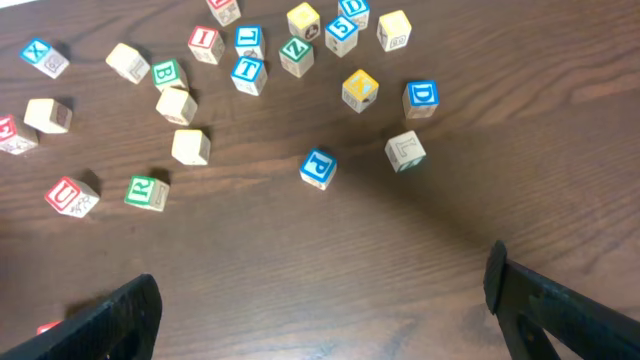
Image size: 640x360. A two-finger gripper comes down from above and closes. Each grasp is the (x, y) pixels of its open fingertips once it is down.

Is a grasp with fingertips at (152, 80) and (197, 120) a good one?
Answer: Yes

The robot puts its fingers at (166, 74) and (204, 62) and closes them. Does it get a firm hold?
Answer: No

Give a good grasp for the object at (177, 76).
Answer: [[157, 122], [189, 68]]

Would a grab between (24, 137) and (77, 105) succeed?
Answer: No

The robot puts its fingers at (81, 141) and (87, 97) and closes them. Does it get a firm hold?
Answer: No

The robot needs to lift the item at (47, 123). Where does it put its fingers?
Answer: [[51, 144], [58, 97]]

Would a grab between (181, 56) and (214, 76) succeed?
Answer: No

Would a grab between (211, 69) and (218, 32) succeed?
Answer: Yes

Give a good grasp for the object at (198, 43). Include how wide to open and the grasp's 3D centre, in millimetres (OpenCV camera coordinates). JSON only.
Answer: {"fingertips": [[194, 73], [222, 27]], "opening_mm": 75, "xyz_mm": [-139, -164, 413]}

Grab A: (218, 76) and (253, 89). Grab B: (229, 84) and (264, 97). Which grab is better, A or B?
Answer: B

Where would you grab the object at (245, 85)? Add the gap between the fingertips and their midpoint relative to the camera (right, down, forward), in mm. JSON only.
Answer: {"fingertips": [[223, 76], [282, 85]], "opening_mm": 75, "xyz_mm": [-79, -120, 398]}

